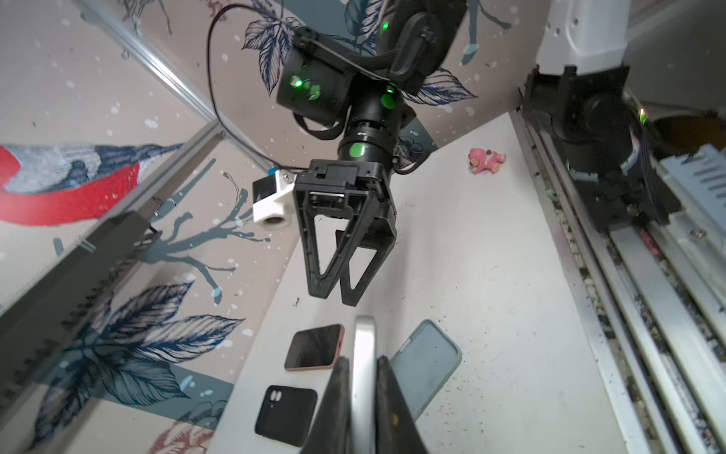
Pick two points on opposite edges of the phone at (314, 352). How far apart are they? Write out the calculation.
Physical size ~ 7.4 cm
Edge pixels: (313, 328), (315, 368)
Apparent size = sqrt((315 - 313)**2 + (368 - 328)**2) = 40 px
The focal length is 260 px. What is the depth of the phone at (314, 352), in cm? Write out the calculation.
Depth = focal length * physical size / apparent size = 260 * 7.4 / 40 = 48.1 cm
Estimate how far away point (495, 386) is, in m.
0.281
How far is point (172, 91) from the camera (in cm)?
73.0
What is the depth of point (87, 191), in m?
0.548
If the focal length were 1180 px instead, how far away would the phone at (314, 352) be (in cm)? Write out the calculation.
Depth = focal length * physical size / apparent size = 1180 * 7.4 / 40 = 218.3 cm
